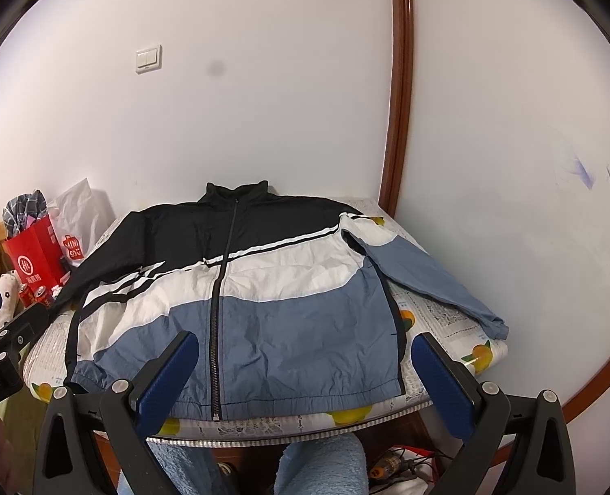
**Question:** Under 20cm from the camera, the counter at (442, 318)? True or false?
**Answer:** False.

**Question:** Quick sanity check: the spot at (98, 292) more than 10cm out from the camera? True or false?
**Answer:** True.

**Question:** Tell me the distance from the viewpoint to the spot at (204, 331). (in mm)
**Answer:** About 318mm.

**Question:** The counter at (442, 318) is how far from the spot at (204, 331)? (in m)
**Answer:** About 0.388m.

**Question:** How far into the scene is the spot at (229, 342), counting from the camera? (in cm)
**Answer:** About 30.7cm.

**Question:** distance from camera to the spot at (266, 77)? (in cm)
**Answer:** About 60.3cm.

